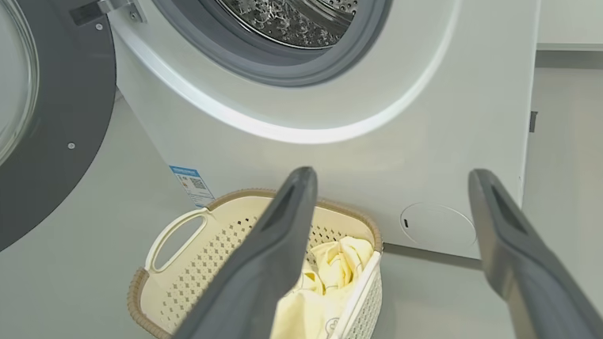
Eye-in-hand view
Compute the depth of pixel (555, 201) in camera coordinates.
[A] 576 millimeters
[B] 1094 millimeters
[A] 576 millimeters
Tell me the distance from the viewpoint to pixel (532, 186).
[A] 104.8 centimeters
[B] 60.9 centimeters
[B] 60.9 centimeters
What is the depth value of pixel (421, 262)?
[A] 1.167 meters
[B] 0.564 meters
[B] 0.564 meters
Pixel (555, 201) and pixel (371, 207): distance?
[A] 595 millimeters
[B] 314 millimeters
[B] 314 millimeters
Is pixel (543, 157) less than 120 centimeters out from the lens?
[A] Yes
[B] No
[A] Yes
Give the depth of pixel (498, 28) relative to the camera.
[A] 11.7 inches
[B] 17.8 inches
[A] 11.7 inches
